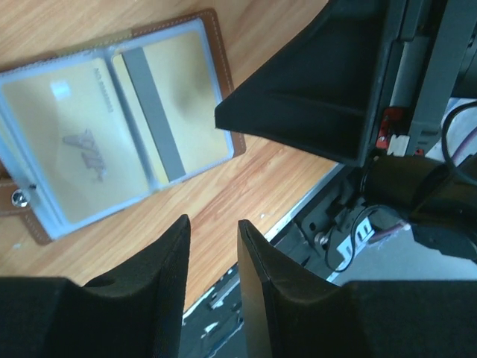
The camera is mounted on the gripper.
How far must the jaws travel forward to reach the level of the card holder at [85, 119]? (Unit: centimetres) roughly 6.0 centimetres
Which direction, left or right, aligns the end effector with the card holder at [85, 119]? left
